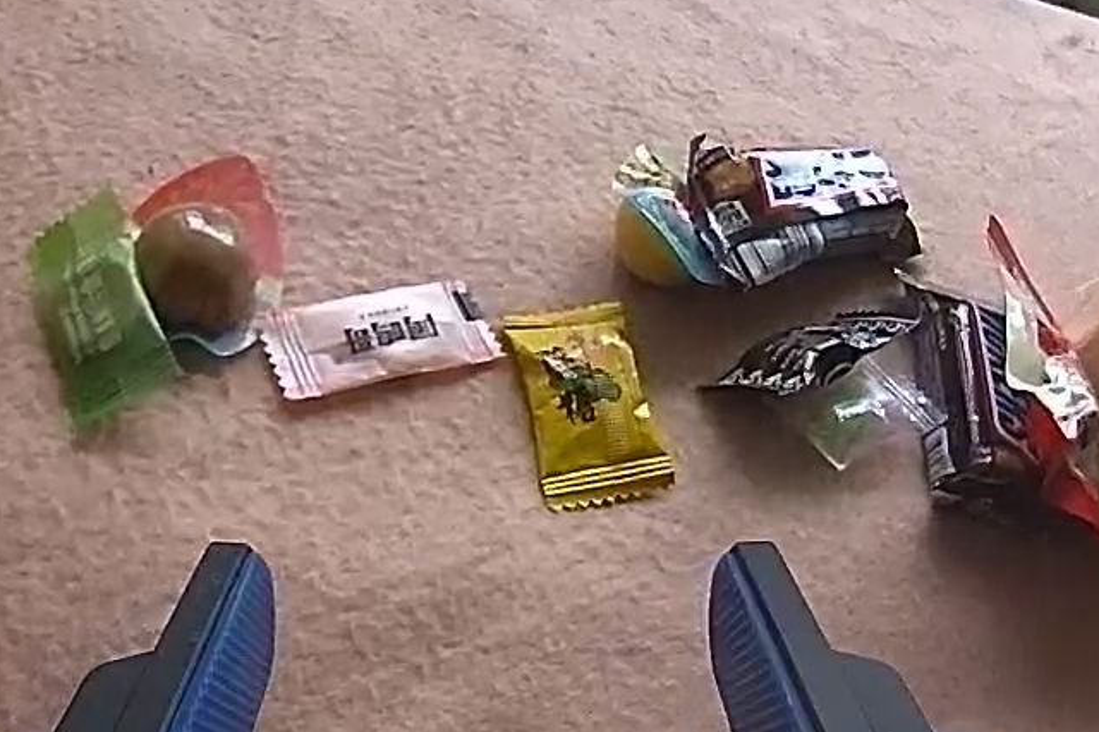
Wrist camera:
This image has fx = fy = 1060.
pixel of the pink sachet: column 380, row 335
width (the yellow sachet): 2.6 centimeters
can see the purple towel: no
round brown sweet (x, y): column 196, row 258
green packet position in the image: column 102, row 310
